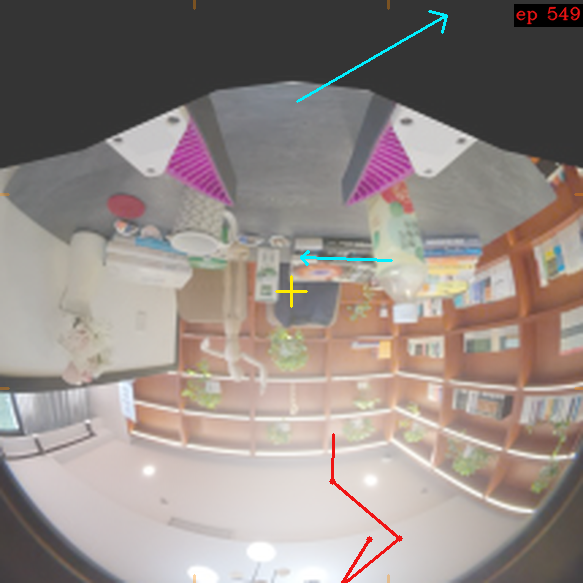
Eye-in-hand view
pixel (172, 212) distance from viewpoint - 40 cm
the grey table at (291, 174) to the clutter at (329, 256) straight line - 27 cm
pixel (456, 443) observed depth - 128 cm
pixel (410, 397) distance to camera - 244 cm
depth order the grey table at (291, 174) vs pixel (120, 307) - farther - pixel (120, 307)
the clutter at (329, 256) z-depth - 56 cm
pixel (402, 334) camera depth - 277 cm
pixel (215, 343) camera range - 251 cm
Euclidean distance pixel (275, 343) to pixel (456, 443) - 205 cm
